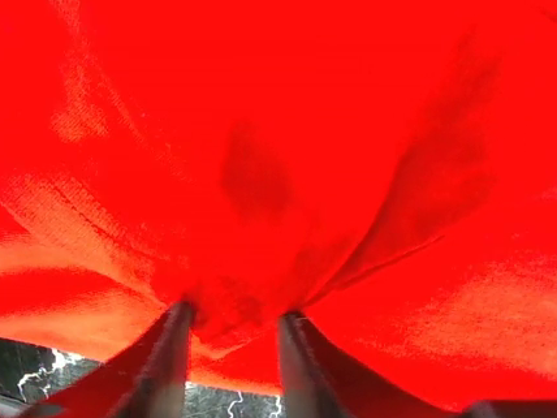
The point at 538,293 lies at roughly 12.5 cm from the camera.
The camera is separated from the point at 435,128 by 11.0 cm.
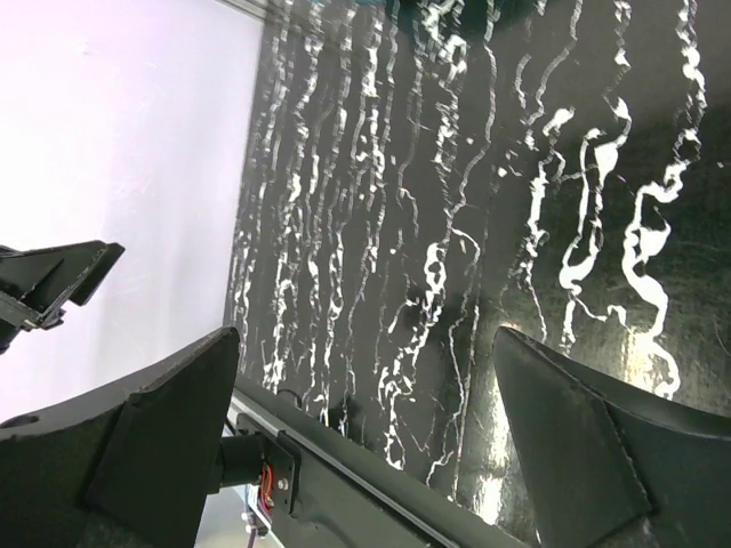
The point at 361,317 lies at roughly 46.8 cm from the camera.
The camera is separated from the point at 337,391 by 48.9 cm.
